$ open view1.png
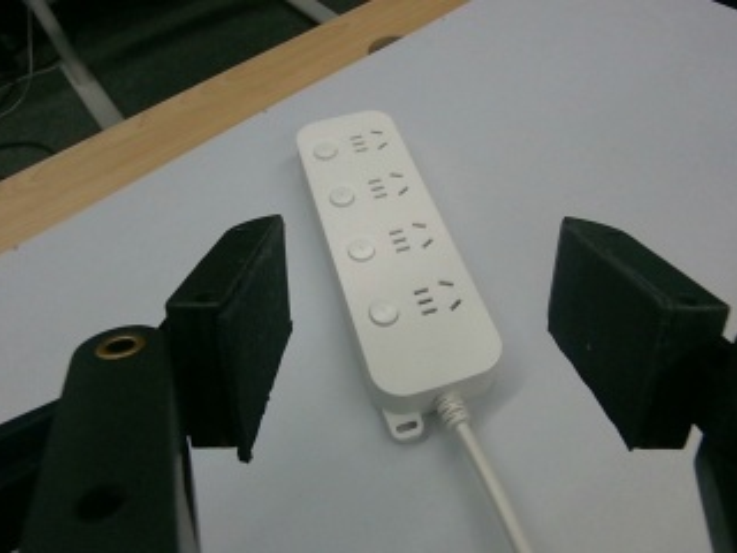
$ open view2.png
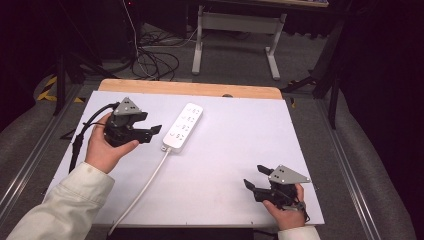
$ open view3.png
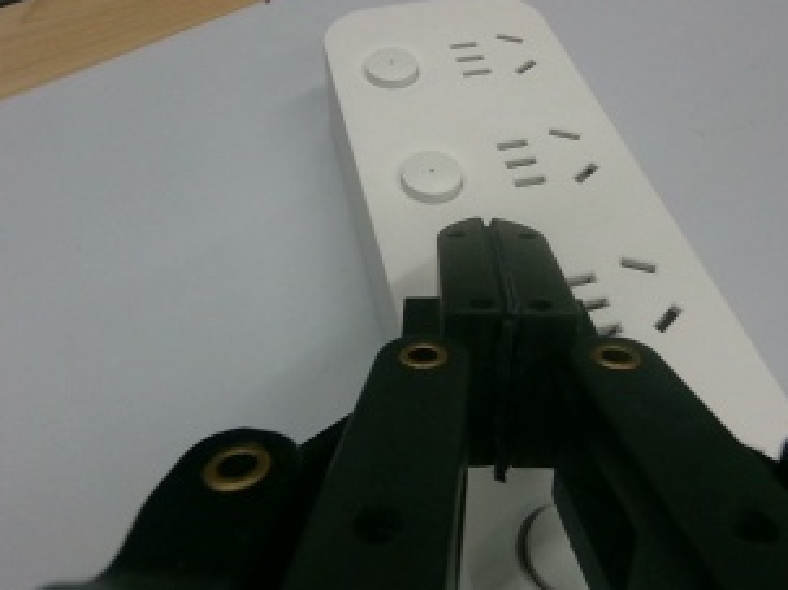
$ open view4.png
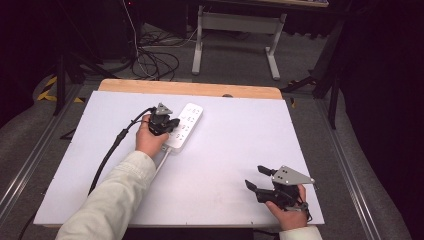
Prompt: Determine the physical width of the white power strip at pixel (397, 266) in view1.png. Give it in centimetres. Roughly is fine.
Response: 7

